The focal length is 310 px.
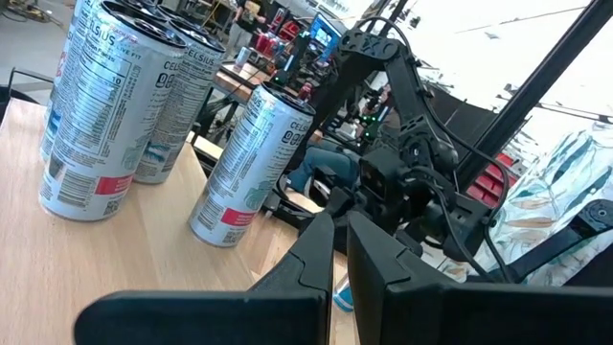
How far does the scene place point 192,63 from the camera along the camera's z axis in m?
0.27

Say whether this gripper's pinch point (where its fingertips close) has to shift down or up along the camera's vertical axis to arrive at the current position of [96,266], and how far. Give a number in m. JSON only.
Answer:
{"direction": "down", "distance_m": 0.046}

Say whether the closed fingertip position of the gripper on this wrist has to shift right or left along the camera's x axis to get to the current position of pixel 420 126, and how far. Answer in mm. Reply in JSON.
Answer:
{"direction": "right", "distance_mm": 138}

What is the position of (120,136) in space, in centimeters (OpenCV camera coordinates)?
(-13.2, -2.7, 21.6)

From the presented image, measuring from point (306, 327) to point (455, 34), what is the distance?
526.9cm

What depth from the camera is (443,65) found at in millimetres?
4624

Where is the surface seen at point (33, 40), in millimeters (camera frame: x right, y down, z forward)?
(-2440, -1189, 2725)

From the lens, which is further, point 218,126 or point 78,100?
point 218,126

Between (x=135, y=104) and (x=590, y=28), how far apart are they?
28.49 inches

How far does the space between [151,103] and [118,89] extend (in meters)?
0.02

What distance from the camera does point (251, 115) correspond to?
0.26 m

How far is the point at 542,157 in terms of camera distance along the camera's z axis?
244.7cm

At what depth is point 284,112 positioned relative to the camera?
0.25m

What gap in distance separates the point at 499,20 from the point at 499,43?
0.946ft

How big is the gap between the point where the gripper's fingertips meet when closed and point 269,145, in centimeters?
16.2

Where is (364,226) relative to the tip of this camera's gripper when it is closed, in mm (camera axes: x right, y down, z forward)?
(6, -4, -19)

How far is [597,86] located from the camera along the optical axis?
351.8 centimetres

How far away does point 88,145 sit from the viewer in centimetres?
21.2

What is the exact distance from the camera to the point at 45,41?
2833 mm

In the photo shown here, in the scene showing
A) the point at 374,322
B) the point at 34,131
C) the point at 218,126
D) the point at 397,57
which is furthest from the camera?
the point at 218,126

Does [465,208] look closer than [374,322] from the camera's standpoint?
No

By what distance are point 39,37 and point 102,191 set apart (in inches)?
146.76

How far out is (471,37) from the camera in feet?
14.20

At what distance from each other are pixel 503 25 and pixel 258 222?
4833mm

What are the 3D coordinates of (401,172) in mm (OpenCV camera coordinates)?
(107, -3, 354)

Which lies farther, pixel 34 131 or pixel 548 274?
pixel 548 274

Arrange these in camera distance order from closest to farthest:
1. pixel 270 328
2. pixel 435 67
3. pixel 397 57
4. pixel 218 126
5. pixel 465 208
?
pixel 270 328, pixel 465 208, pixel 397 57, pixel 218 126, pixel 435 67
